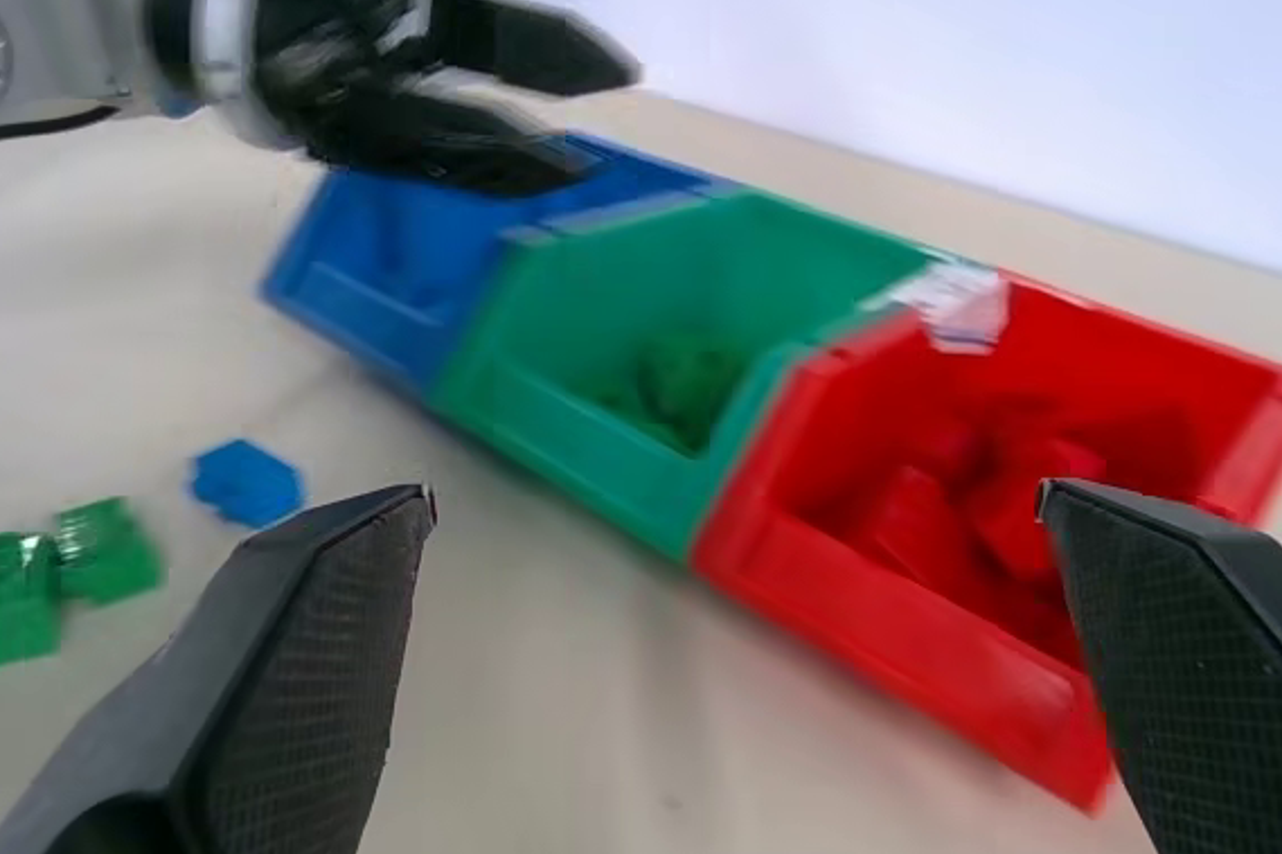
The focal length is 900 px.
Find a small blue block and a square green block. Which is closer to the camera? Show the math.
Small blue block: at (246, 483), depth ≈ 28.4 cm
Square green block: at (107, 550), depth ≈ 25.2 cm
Compare the depths: 25.2 < 28.4
Closer to the camera: square green block
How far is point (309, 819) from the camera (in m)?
0.07
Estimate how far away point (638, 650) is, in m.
0.25
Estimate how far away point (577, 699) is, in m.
0.24
